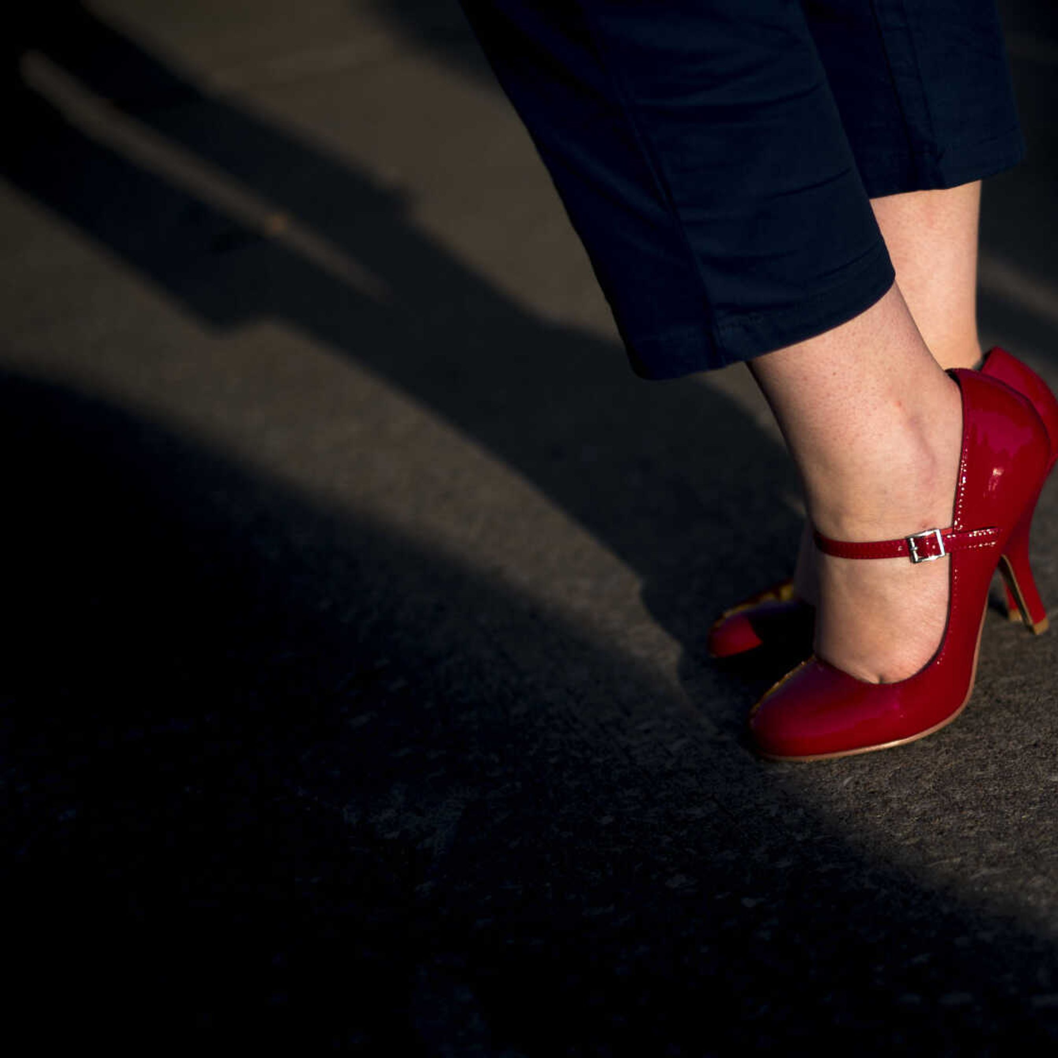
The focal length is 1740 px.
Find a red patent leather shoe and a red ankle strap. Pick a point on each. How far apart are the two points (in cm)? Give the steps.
Red patent leather shoe: at (971, 558), depth: about 83.9 cm
Red ankle strap: at (913, 544), depth: about 81.9 cm
Difference in the image plane: about 3.0 cm
Depth difference = 83.9 - 81.9 = 2.0 cm
Straight-line distance = sqrt(difference in the image plane^2 + depth difference^2) = sqrt(3.0^2 + 2.0^2) = 3.6 cm
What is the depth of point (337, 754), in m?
0.904
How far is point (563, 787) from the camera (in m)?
0.866
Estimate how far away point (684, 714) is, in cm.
90.8
